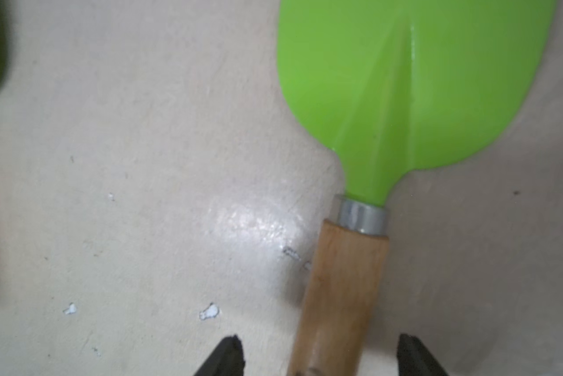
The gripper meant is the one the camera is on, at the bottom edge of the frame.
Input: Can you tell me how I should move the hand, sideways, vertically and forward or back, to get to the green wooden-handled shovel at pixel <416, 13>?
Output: 2.8 cm right, 9.1 cm up and 3.6 cm forward to get there.
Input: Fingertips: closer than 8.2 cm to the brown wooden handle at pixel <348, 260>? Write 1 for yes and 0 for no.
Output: 1
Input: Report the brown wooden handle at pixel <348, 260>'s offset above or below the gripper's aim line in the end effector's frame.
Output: The TCP, moving up or down in the gripper's own frame to center on the brown wooden handle at pixel <348, 260>, needs to go 3.1 cm up.
